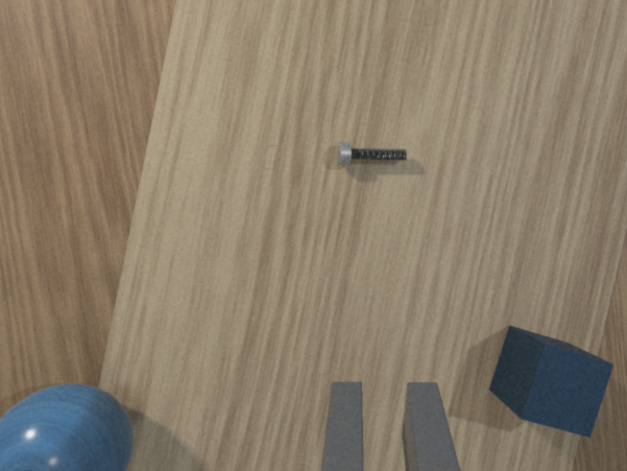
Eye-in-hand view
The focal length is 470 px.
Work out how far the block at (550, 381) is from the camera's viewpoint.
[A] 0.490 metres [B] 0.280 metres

B

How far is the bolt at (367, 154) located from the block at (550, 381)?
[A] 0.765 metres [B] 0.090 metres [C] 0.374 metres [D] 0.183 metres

D

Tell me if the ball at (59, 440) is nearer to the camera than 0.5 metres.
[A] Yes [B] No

A

